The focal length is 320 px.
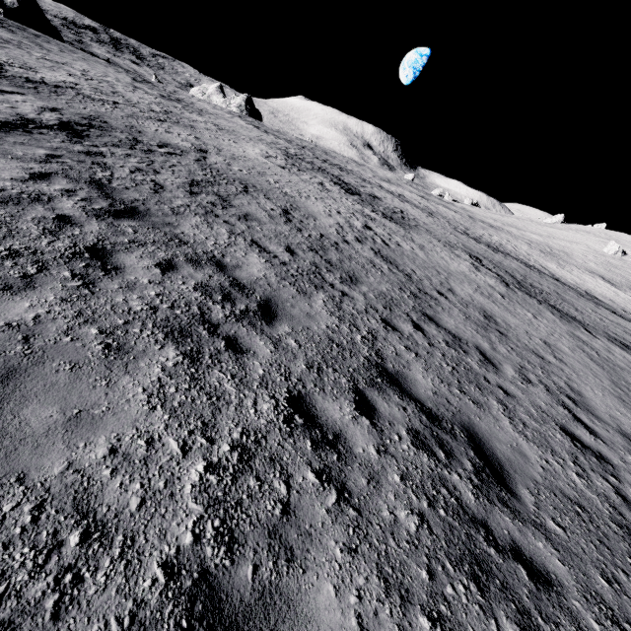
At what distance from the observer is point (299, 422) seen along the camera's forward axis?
3609 millimetres

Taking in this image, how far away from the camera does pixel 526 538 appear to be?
3.51 m

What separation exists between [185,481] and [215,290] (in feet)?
11.7

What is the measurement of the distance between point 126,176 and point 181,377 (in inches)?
328

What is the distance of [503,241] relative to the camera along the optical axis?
44.0 meters

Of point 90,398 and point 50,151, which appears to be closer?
point 90,398

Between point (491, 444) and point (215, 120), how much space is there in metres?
43.0

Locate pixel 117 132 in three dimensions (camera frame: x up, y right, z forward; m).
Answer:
(7.83, -8.47, 13.52)

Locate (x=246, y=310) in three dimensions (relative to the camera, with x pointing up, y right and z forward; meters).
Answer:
(0.09, -1.17, 5.39)

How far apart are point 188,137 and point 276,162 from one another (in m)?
7.94

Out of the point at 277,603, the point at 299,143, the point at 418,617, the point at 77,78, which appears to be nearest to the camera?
the point at 277,603

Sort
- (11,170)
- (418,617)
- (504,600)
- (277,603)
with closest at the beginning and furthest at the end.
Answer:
(277,603) < (418,617) < (504,600) < (11,170)

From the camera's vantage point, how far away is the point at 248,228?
9.44 m

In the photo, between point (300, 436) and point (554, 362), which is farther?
point (554, 362)

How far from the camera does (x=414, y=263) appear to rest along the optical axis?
45.4ft

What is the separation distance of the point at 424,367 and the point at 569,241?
7872cm

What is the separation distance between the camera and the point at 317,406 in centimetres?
397

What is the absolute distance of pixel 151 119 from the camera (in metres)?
19.8

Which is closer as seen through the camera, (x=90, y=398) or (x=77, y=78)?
(x=90, y=398)

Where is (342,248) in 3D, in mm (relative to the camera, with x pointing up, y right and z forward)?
(2422, 987, 11484)

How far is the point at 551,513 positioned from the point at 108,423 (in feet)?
17.2

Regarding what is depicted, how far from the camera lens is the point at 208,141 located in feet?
69.7

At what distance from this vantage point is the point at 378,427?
13.5 feet
